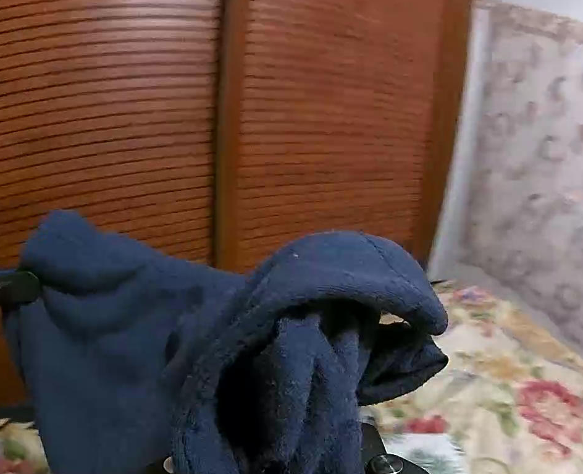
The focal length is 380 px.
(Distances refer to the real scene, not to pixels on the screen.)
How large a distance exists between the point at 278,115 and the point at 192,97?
0.196 m

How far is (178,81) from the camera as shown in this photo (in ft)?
2.332

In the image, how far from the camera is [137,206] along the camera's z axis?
76.6 centimetres

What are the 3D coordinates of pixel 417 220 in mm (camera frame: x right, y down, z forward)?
(421, -64, 1258)

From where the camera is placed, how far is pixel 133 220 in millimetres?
772

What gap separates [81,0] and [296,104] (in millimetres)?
517

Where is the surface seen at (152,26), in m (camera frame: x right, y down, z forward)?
(-0.257, -0.415, 0.633)

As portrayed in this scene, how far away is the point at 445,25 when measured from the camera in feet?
3.248

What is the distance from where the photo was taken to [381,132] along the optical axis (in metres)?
1.025

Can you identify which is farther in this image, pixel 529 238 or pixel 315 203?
pixel 529 238

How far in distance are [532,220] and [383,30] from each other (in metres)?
1.350

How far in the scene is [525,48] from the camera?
1591mm

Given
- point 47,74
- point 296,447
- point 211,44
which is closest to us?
point 296,447

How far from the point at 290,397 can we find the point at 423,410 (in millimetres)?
873

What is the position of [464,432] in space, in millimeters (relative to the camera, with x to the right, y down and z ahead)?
(406, 435, 745)

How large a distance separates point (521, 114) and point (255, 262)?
165.3 centimetres

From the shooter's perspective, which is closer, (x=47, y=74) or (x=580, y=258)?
(x=47, y=74)

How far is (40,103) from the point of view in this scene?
1.869ft

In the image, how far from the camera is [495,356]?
1.022 meters

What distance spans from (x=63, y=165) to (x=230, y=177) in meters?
0.357

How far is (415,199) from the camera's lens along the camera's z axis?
121.7 cm

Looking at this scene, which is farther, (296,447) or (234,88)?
(234,88)

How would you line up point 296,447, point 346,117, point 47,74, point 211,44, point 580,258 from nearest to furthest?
1. point 296,447
2. point 47,74
3. point 211,44
4. point 346,117
5. point 580,258
